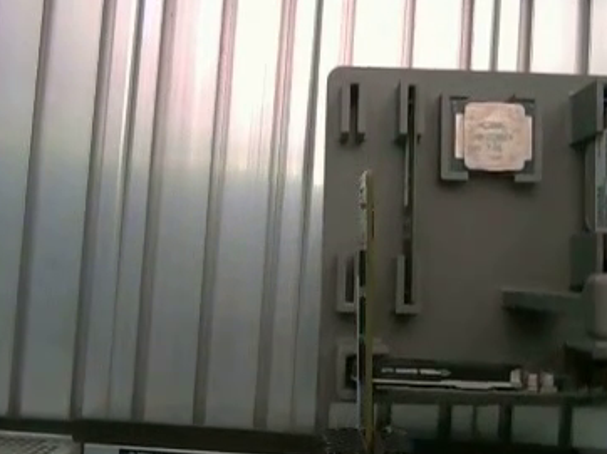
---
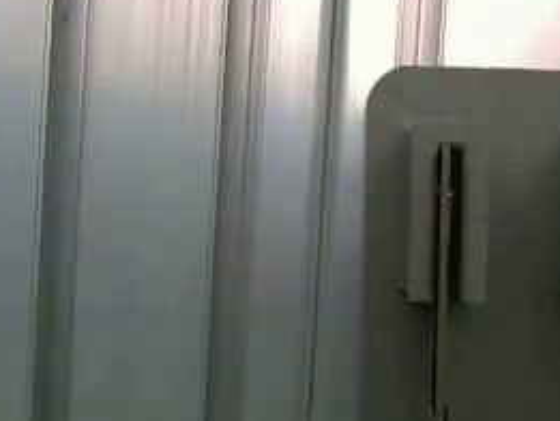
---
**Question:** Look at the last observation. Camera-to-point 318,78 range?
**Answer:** 19.6 cm

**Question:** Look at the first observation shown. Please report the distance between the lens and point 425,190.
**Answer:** 42.6 cm

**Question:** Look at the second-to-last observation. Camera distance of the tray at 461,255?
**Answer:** 42.2 cm

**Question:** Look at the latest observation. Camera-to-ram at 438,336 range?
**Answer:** 16.3 cm

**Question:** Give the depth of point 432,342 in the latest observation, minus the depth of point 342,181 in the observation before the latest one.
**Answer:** -24.8 cm

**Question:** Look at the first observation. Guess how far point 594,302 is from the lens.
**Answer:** 28.7 cm

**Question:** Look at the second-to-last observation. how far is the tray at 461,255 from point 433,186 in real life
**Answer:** 4.8 cm

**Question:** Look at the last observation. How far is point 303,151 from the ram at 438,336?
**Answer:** 5.6 cm

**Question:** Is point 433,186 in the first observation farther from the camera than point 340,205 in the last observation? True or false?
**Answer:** True

